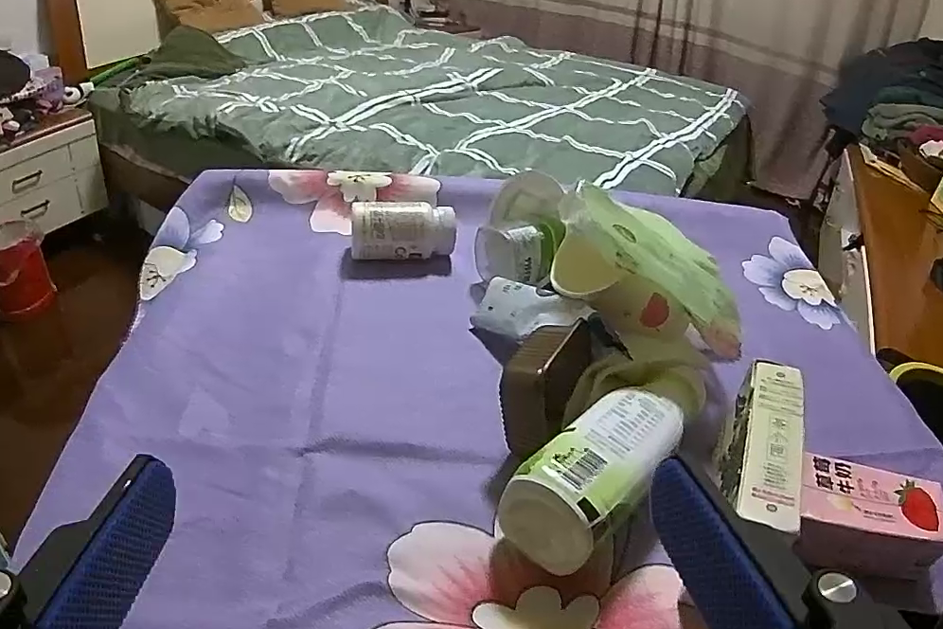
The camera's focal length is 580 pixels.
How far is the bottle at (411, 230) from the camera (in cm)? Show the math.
Physical size ≈ 8.4 cm
Endpoints: (351, 230), (455, 230)
Apparent size = 455 - 351 = 104 px
Distance from the camera = focal length · physical size / apparent size = 580 · 8.4 / 104 = 46.8 cm
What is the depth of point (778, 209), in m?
2.479
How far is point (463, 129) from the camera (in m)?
1.295
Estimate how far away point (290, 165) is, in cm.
125.2
